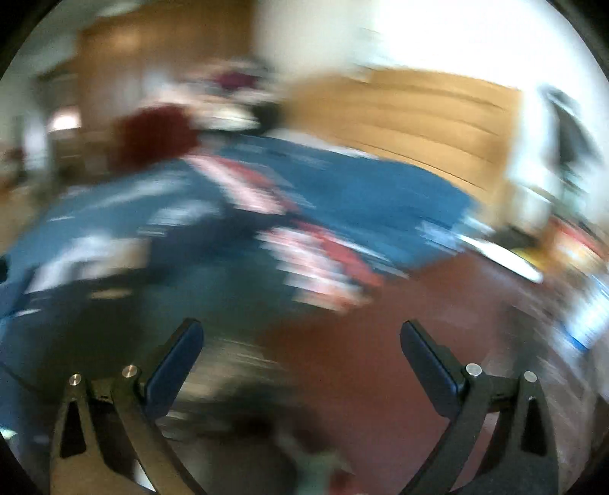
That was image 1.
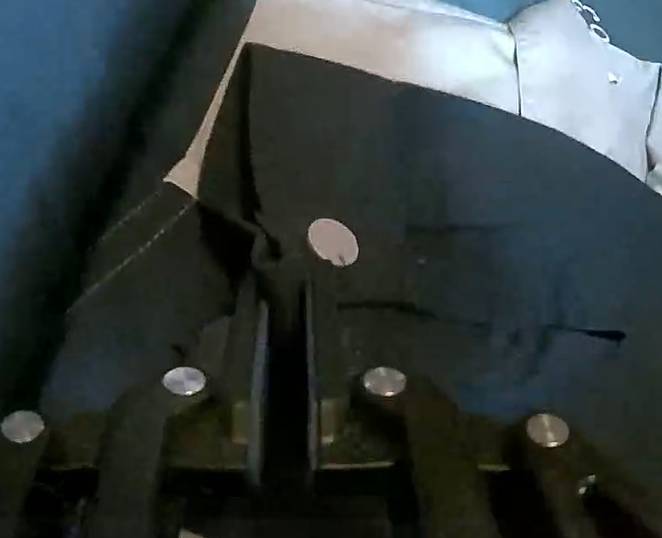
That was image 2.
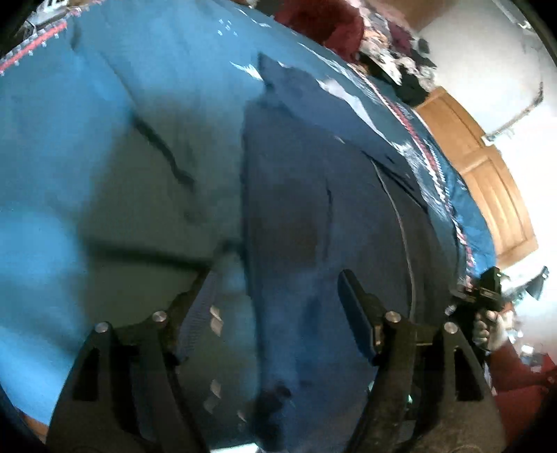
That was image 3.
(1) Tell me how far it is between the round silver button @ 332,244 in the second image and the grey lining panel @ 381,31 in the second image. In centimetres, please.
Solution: ~10.6 centimeters
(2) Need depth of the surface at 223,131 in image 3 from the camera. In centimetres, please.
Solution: ~17.6 centimeters
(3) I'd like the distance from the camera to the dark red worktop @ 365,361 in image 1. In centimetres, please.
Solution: ~36.1 centimeters
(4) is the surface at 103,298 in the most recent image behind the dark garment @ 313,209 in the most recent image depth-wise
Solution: no
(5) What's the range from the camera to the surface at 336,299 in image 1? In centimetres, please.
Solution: ~47.5 centimeters
